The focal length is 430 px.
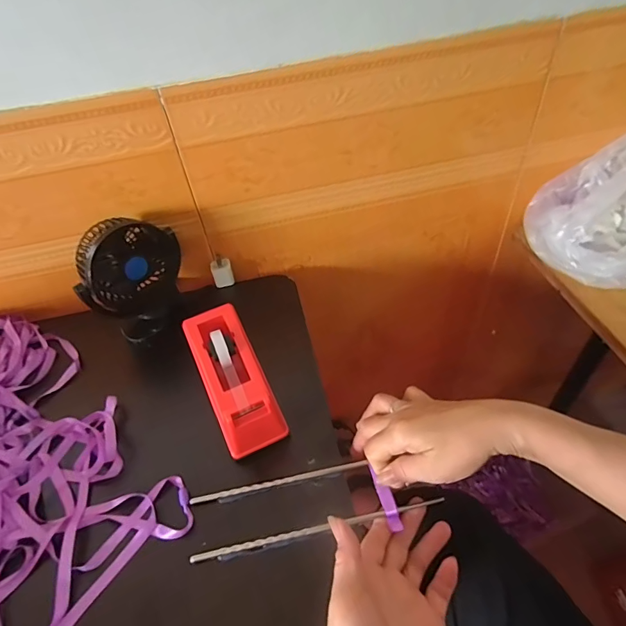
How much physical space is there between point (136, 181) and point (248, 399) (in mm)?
295

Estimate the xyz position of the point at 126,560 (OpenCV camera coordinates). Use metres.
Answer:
(-0.163, 0.215, 0.373)

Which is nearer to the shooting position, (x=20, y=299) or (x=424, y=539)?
(x=424, y=539)

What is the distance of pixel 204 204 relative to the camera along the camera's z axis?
1.772 feet

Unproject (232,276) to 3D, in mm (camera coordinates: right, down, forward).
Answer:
(-113, -52, 603)

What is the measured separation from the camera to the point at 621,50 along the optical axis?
1.814 feet

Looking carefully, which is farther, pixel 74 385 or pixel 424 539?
pixel 74 385

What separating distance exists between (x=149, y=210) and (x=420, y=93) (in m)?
0.354

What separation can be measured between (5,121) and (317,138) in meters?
0.322

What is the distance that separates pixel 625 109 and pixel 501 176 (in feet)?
0.639

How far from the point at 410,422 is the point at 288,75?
376 millimetres

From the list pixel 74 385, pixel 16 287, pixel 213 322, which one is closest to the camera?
pixel 213 322

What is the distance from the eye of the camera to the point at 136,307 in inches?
21.30

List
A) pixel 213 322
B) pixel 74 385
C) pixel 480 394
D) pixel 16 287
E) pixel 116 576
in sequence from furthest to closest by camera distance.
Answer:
1. pixel 480 394
2. pixel 16 287
3. pixel 74 385
4. pixel 213 322
5. pixel 116 576

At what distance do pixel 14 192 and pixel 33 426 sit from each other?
0.863ft

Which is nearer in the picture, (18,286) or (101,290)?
(101,290)

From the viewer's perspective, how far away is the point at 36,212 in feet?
1.645

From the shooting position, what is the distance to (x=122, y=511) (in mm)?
411

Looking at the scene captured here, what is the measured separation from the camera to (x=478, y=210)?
654mm

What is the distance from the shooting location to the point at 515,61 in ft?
1.650

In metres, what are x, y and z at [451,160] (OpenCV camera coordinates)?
(0.189, -0.207, 0.582)

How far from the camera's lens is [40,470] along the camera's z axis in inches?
16.99

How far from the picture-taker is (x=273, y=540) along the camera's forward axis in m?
0.367
